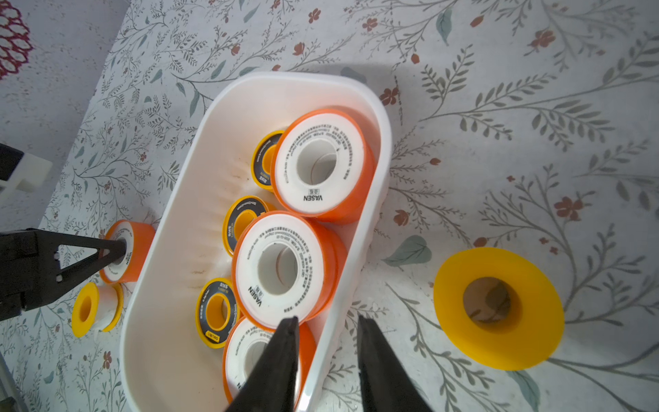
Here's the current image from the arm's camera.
Input: Drawing a vertical divider line midway between the yellow sealing tape spool @ (511, 344) and the orange spool @ (323, 148), which side of it is the orange spool @ (323, 148) on, left or right?
(a) left (b) right
Output: a
Input: A tool is carried from the orange spool @ (323, 148) straight over to the yellow sealing tape spool @ (511, 344). Does it head right or left in the picture?
(a) right (b) left
Output: a
Input: Say someone nudges the white storage box @ (170, 368) straight toward the middle of the picture. Would it slide right or left?
(a) right (b) left
Output: a
Input: If the photo were flipped upside down, which of the yellow sealing tape spool @ (511, 344) or the orange spool @ (323, 148) would end up nearer the top edge?
(a) the orange spool (b) the yellow sealing tape spool
Output: b
